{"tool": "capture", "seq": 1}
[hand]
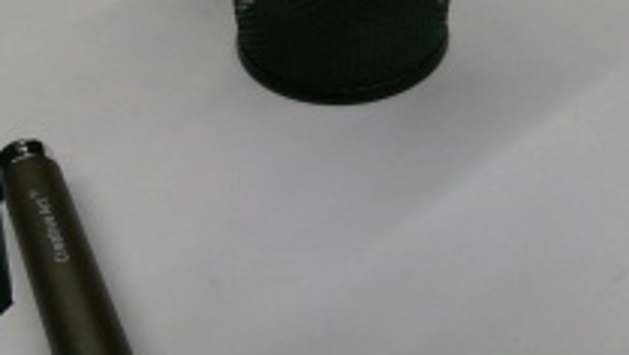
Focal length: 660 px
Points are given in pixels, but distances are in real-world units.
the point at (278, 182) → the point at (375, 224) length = 3.5 centimeters
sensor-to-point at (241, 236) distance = 19.6 centimeters
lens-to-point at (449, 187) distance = 20.6 centimeters
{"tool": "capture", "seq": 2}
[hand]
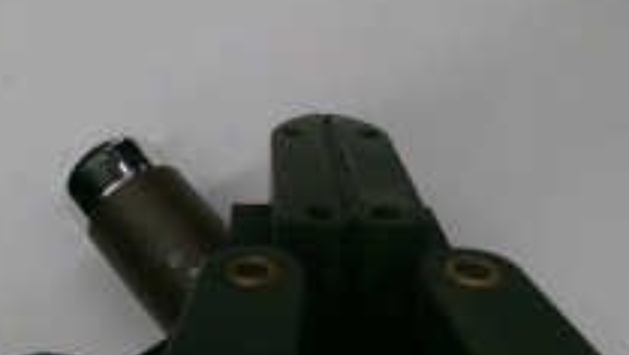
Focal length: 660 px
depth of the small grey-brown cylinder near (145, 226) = 9.2 centimeters
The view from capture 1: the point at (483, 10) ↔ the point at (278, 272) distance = 15.0 centimeters
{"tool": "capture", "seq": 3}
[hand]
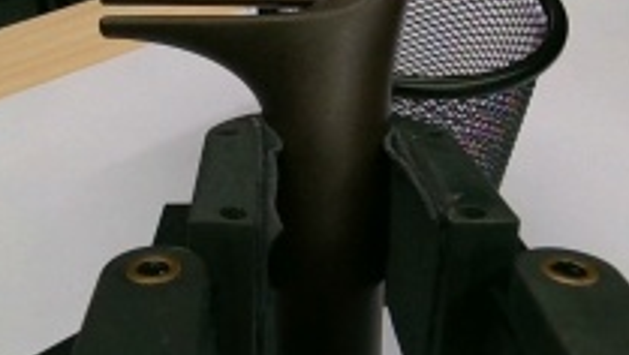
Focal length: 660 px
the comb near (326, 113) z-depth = 9.7 centimeters
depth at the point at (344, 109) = 9.8 centimeters
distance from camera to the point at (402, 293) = 9.4 centimeters
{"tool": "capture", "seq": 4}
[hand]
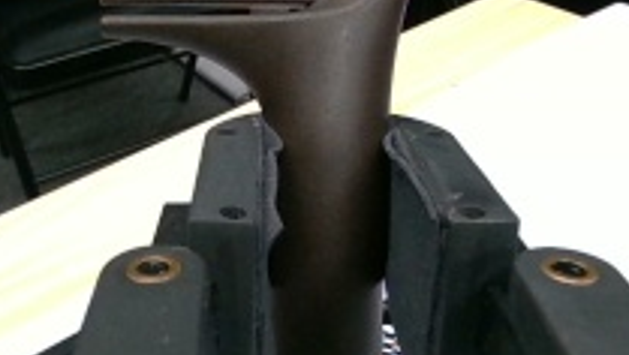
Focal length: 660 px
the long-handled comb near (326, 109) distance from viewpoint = 9.8 centimeters
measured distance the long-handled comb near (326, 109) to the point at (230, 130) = 1.6 centimeters
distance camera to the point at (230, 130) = 10.2 centimeters
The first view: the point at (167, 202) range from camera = 20.7 centimeters
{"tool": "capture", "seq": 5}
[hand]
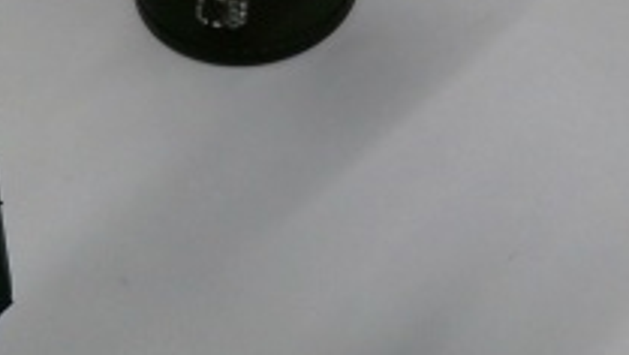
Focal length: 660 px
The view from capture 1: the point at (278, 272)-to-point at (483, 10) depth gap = 8.4 centimeters
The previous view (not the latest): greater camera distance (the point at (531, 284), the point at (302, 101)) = the point at (302, 101)
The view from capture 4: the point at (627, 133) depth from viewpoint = 37.0 centimeters
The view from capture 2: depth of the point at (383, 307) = 8.0 centimeters
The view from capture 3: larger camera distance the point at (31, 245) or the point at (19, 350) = the point at (31, 245)
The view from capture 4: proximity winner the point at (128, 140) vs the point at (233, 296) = the point at (233, 296)
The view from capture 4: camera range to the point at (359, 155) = 10.0 centimeters
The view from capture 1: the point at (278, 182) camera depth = 21.1 centimeters
